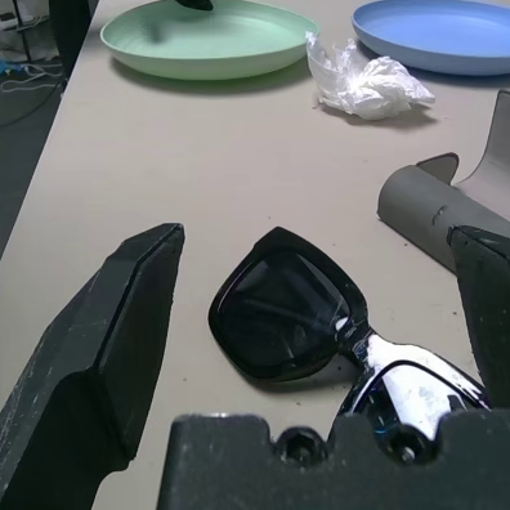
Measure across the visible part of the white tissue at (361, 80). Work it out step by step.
Actual size ≈ 7.9 cm
Edges: (307, 59), (417, 103)
Apparent size = √((417 − 307)² + (103 − 59)²) = 118 px
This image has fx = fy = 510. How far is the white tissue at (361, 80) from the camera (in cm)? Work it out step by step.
Depth = focal length × actual size / apparent size = 510 × 7.9 / 118 = 34.1 cm
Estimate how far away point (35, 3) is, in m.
2.37
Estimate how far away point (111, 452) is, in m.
0.09
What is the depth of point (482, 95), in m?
0.39
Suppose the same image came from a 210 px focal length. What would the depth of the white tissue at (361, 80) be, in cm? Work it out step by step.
Depth = focal length × actual size / apparent size = 210 × 7.9 / 118 = 14.1 cm
